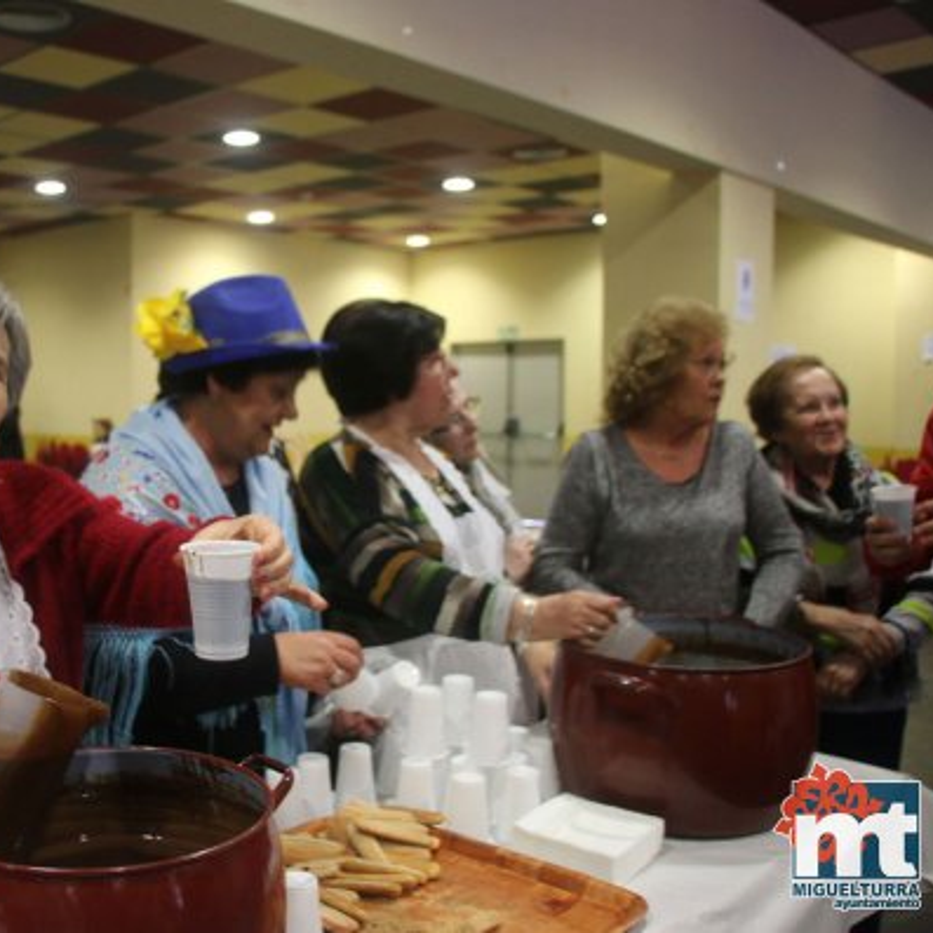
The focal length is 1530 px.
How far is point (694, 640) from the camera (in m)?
2.253
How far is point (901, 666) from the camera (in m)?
2.975
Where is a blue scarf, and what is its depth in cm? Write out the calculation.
Pixel: (200, 501)
Endpoints: (144, 412), (294, 755)
Apparent size = √((294 − 144)² + (755 − 412)²) = 374 px
Physical size ≈ 58.2 cm
Depth = focal length × physical size / apparent size = 1530 × 58.2 / 374 = 238.1 cm
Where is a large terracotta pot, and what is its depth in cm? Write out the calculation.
Pixel: (689, 727)
Endpoints: (553, 734), (816, 717)
Apparent size = √((816 − 553)² + (734 − 717)²) = 264 px
Physical size ≈ 34.2 cm
Depth = focal length × physical size / apparent size = 1530 × 34.2 / 264 = 198.2 cm
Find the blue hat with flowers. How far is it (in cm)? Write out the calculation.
Pixel: (224, 325)
Endpoints: (139, 332), (301, 318)
Apparent size = √((301 − 139)² + (332 − 318)²) = 163 px
Physical size ≈ 26.1 cm
Depth = focal length × physical size / apparent size = 1530 × 26.1 / 163 = 245.0 cm
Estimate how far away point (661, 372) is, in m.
2.916
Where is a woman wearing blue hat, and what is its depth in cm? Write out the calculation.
Pixel: (196, 487)
Endpoints: (215, 750), (224, 280)
Apparent size = √((224 − 215)² + (750 − 280)²) = 470 px
Physical size ≈ 73.7 cm
Depth = focal length × physical size / apparent size = 1530 × 73.7 / 470 = 239.9 cm
